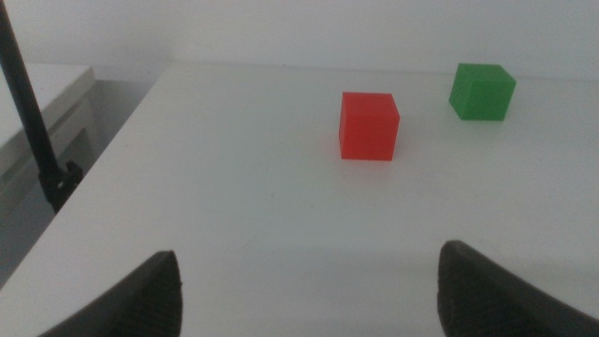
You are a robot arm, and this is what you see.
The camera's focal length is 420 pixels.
green cube visible	Yes
the spot at pixel (301, 208)/the spot at pixel (500, 90) farther from lens	The spot at pixel (500, 90)
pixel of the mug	Not found
